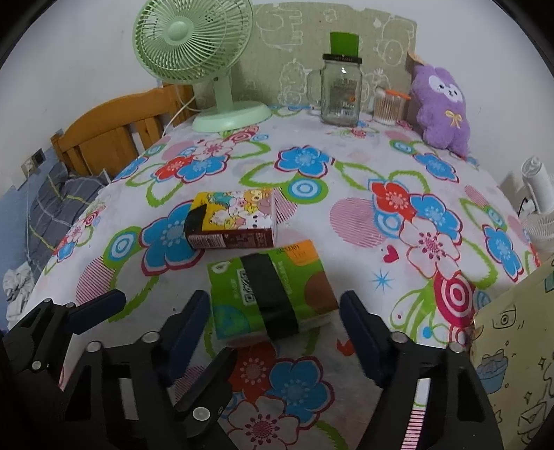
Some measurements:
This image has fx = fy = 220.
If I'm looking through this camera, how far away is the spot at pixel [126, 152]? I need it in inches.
about 24.5 in
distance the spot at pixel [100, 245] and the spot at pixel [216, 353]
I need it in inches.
about 7.5 in
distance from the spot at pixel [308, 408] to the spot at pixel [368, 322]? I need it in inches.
about 2.6 in
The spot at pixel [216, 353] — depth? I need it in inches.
about 4.5 in
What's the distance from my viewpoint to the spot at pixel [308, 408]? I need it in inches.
about 3.5 in
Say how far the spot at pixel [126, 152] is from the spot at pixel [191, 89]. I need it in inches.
about 14.6 in
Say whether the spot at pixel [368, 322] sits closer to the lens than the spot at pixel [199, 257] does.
yep
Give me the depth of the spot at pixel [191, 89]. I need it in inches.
about 18.5 in
